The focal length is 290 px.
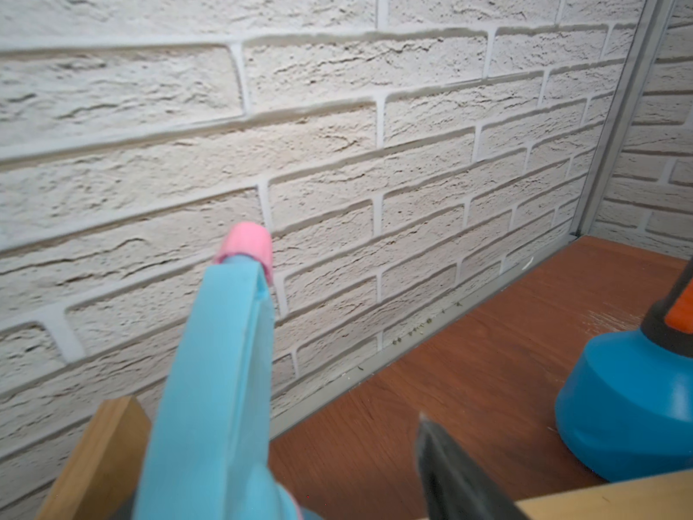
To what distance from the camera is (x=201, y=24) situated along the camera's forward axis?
0.182m

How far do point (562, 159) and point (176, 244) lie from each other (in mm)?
629

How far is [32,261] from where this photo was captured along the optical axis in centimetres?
16.7

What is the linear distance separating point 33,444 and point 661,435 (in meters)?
0.477

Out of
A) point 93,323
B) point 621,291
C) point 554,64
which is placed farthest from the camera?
point 621,291

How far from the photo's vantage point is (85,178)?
0.560 feet

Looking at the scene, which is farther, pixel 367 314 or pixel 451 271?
pixel 451 271

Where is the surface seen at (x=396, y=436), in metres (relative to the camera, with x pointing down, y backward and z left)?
(0.177, -0.314, -0.051)

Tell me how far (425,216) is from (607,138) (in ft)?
1.585

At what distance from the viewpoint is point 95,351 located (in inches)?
8.14

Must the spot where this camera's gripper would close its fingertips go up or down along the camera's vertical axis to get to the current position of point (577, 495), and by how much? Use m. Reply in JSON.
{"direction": "down", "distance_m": 0.093}

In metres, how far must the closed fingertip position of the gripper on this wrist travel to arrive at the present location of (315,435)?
0.261

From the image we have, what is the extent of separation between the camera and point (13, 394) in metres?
0.183

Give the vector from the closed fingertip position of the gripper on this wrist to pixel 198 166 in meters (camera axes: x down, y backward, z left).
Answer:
(-0.118, -0.114, 0.101)

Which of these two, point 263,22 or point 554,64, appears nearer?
point 263,22

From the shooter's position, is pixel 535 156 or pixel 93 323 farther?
pixel 535 156

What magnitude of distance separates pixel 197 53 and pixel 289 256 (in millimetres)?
164

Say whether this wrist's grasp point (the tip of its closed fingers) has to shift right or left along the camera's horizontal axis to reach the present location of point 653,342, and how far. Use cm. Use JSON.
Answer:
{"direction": "right", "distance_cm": 23.7}

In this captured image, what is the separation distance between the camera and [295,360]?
34.1cm

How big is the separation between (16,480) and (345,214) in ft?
1.150

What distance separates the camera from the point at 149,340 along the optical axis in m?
0.229

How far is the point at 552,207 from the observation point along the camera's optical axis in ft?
1.989

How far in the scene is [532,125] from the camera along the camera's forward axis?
46.0 cm

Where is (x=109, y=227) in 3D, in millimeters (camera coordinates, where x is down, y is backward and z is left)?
(-21, -186, 164)

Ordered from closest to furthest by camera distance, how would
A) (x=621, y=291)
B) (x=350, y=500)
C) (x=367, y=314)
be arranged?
(x=350, y=500), (x=367, y=314), (x=621, y=291)

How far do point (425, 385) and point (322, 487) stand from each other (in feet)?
0.529

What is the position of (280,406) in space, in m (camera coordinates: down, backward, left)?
(0.169, -0.349, 0.084)
